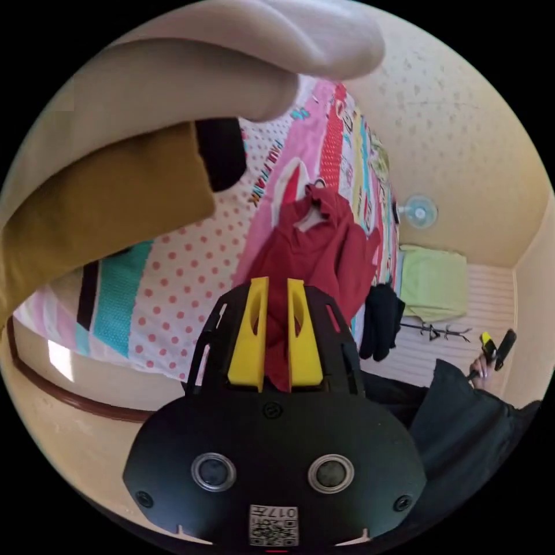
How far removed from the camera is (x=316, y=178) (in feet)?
1.116

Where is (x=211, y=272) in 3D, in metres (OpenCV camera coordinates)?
(-0.085, -0.014, 0.189)

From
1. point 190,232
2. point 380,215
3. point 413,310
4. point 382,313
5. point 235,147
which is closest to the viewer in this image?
point 235,147

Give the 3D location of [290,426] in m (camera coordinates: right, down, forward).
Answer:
(0.003, 0.047, 0.041)

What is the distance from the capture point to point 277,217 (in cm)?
27.0

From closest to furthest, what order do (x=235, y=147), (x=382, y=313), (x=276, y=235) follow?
1. (x=235, y=147)
2. (x=276, y=235)
3. (x=382, y=313)

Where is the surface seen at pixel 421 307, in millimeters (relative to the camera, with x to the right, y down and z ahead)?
(1977, 327, 1753)

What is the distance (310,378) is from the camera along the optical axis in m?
0.062

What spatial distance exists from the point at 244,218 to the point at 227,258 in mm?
64

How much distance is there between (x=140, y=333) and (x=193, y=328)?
64mm

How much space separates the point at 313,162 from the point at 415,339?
2.767 m

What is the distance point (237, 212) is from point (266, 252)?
0.076 meters

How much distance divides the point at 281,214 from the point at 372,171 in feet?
3.151

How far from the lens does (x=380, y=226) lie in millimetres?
844

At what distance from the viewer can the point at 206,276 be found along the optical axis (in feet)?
0.608

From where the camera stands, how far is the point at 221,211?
0.191m

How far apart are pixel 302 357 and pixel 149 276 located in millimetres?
164

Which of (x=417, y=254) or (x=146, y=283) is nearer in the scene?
(x=146, y=283)

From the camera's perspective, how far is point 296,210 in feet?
0.954

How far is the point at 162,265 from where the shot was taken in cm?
14.5

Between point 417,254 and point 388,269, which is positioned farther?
point 417,254

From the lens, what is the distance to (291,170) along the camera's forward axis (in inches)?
11.19
